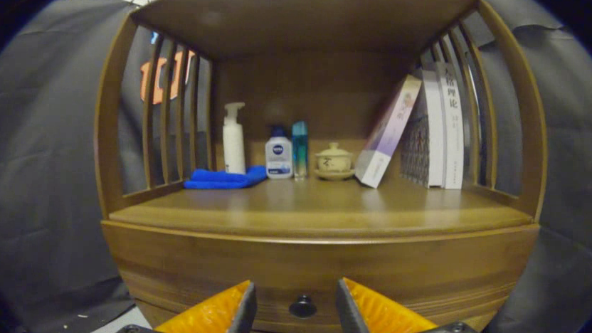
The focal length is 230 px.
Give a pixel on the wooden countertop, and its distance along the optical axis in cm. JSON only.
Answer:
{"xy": [324, 215], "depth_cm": 23.4}

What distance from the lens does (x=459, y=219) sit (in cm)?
18.8

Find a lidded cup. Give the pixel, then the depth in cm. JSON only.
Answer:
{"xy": [334, 161], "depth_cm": 44.9}

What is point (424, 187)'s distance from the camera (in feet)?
1.152

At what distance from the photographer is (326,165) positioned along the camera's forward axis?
0.455 metres

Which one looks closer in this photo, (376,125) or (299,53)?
(376,125)

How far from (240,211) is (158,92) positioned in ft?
2.992

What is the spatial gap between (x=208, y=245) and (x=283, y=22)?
1.473 feet

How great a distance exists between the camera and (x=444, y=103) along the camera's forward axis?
0.321 meters

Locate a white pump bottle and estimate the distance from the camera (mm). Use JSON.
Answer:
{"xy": [233, 139], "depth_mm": 476}

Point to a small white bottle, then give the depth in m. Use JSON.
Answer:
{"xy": [279, 157], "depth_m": 0.507}

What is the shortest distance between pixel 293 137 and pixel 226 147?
0.146 meters

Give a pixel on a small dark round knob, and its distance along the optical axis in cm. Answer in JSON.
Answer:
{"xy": [302, 307], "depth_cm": 16.8}

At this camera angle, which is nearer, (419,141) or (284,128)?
(419,141)

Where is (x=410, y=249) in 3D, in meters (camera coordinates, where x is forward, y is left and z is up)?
(0.166, -0.099, -0.078)

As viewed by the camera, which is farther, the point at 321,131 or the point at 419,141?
the point at 321,131

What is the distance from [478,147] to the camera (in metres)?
0.281

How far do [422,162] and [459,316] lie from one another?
30.2cm

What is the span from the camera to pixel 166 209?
26.5 centimetres

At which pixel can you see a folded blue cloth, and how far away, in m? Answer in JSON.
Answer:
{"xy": [225, 178], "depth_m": 0.413}

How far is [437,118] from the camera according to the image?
1.095 ft

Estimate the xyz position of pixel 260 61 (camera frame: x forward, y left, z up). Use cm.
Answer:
(52.1, 8.9, 31.0)

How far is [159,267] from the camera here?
0.659ft
